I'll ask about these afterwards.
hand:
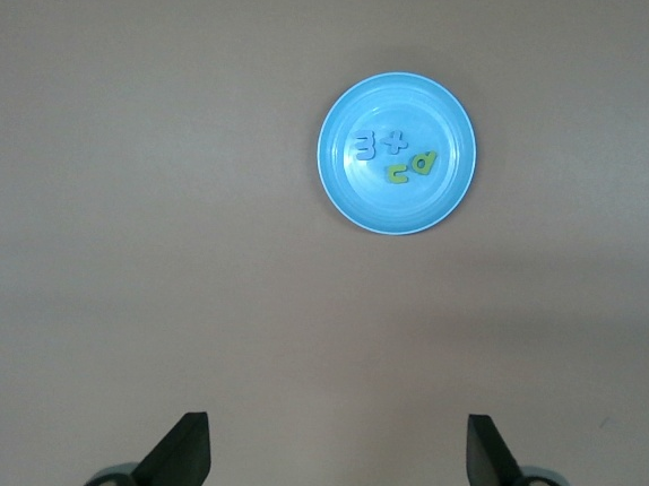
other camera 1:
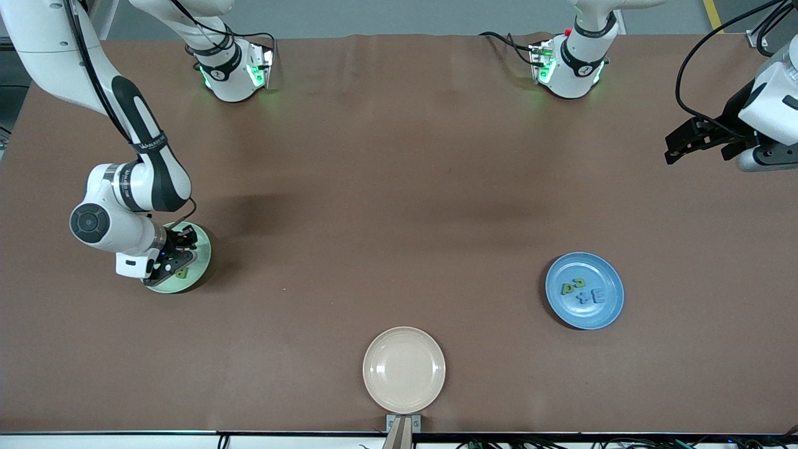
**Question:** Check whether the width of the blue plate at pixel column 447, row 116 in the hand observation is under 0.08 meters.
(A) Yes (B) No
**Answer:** (B) No

